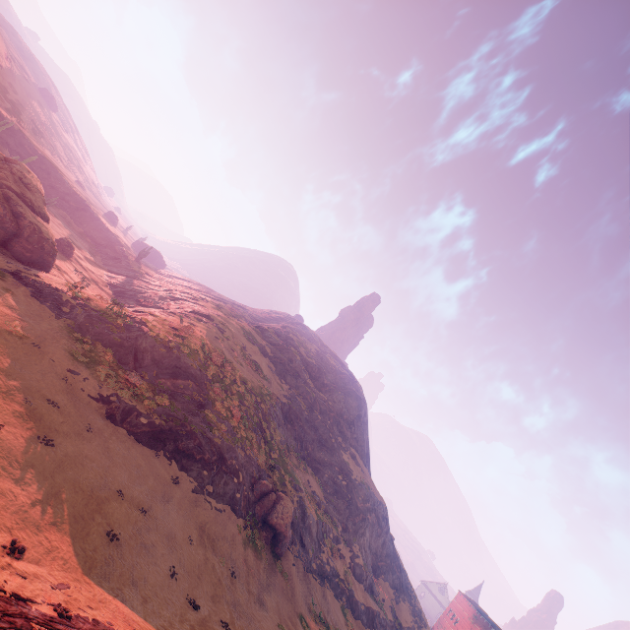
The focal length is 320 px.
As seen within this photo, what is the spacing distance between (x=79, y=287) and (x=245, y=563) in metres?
24.0

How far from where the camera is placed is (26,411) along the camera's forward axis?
545 inches

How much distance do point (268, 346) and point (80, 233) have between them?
40691 mm

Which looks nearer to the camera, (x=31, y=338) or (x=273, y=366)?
(x=31, y=338)

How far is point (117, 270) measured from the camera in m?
54.3

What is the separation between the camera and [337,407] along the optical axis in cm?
5806

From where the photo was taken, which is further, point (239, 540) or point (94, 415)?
point (239, 540)

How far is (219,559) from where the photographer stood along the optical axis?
18.7 metres

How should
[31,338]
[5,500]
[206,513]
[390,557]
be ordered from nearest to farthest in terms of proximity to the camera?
[5,500]
[31,338]
[206,513]
[390,557]

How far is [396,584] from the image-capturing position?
4709cm

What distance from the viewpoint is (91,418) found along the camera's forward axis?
57.4 feet

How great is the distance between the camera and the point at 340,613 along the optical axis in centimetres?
2927

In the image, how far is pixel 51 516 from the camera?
11305mm

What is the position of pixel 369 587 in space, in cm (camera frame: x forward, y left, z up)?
(3766, -653, -3254)

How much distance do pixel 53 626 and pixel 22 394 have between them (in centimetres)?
1063

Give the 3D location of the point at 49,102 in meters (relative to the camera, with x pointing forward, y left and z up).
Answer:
(79.38, 66.85, 53.45)

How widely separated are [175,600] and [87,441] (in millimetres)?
8459

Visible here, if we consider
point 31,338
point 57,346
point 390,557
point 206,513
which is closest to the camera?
point 31,338

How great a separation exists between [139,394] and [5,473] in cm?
1102

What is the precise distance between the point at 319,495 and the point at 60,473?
32.4 metres

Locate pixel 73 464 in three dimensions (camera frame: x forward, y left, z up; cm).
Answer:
(1405, 1078, -665)

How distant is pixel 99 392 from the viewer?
19.3 meters

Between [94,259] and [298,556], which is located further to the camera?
[94,259]
